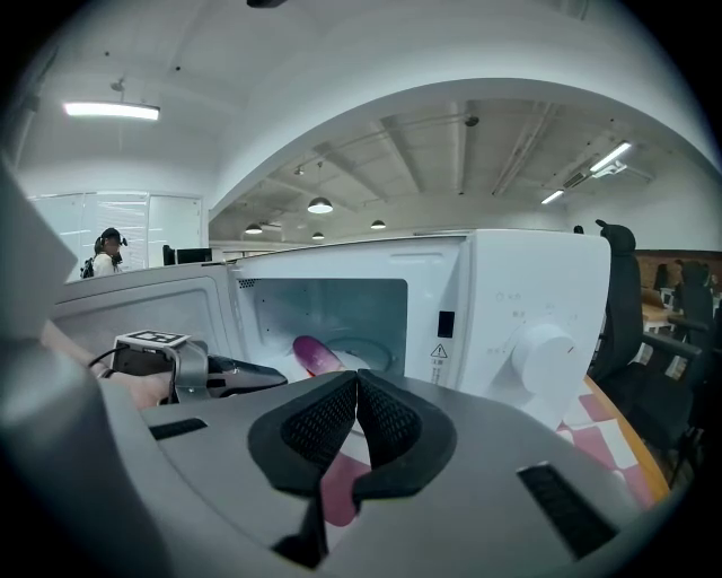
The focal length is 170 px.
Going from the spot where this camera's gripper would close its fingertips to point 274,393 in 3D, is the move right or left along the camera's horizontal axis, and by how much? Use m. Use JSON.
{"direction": "left", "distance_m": 0.035}

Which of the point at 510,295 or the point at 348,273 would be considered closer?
the point at 510,295

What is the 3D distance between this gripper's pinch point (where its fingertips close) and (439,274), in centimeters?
9.2

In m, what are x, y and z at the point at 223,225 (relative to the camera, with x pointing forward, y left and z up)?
(3.872, 3.762, 1.678)

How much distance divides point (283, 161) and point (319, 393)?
85.77 inches

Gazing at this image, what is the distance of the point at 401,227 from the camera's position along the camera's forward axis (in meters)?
5.192

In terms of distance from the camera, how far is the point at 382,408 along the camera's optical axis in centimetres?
7.7

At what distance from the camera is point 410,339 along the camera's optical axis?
13.9 centimetres

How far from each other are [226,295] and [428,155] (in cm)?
442.7

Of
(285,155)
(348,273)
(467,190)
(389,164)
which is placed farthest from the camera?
(467,190)

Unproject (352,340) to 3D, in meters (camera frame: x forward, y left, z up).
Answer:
(0.395, 0.016, -0.131)

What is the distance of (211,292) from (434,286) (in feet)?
1.007

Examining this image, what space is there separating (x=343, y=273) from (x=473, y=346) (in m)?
0.118

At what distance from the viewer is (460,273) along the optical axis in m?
0.111

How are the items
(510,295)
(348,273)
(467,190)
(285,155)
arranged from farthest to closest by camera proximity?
(467,190)
(285,155)
(348,273)
(510,295)

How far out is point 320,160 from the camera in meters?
3.100

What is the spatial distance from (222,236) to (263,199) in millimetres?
1557

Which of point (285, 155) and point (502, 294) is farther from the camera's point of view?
point (285, 155)

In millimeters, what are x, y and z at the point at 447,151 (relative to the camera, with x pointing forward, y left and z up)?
(2854, -1887, 2862)

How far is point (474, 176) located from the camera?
3.518m

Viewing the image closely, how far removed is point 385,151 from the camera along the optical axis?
3065mm

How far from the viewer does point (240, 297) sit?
10.25 inches

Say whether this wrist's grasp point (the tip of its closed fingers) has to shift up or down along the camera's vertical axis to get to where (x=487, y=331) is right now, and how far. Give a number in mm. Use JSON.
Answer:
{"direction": "up", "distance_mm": 27}

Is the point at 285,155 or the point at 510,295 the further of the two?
the point at 285,155

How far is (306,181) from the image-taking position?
12.567 ft

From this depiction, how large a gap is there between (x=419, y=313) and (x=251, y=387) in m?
0.189

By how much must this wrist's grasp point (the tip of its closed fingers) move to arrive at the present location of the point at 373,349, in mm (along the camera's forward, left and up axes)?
(240, -38, -82)
